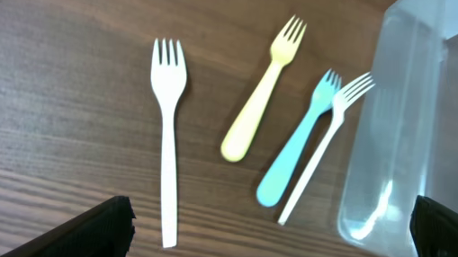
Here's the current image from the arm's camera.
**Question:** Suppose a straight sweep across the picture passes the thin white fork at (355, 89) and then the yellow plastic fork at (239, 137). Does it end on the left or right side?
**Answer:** left

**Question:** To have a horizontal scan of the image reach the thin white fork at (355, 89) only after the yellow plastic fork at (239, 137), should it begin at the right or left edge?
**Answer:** left

